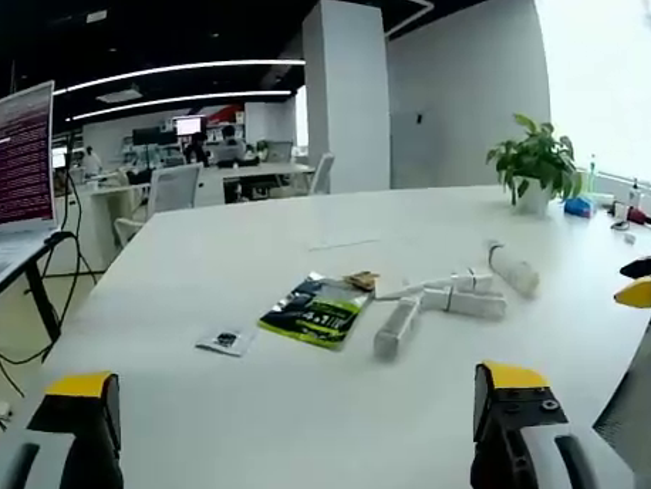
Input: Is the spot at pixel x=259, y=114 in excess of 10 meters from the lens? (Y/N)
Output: N
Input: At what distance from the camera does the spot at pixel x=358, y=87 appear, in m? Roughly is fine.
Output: 2.9
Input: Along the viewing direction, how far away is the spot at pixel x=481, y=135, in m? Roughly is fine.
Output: 2.8
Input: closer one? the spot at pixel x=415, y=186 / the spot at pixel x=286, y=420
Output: spot at pixel x=286, y=420
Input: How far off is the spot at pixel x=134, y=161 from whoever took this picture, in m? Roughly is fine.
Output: 4.9
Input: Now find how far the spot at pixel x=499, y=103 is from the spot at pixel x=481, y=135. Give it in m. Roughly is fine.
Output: 0.4
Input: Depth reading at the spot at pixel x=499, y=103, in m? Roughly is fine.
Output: 2.4
